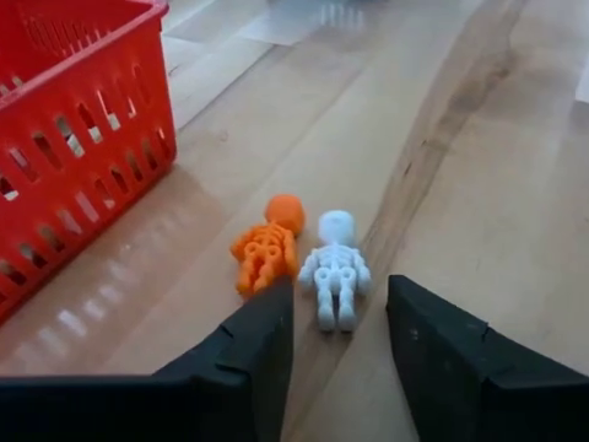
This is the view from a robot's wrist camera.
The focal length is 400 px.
Q1. Identify whichever of the surface at (128, 131) and the red basket near (20, 158) lies farther from the camera.
A1. surface at (128, 131)

Q2. From this vantage point, how far off is the white skeleton trinket near (335, 264) in m? Just the number.
A2. 0.109

Q3. What's the depth to the surface at (49, 108) in m? Just the number.
A3. 0.104

Q4. Which one is more distant from the lens: the surface at (119, 158) or the surface at (329, 318)?
A4. surface at (119, 158)

Q5. Depth reading at the surface at (341, 199) in m? Just the number.
A5. 0.137

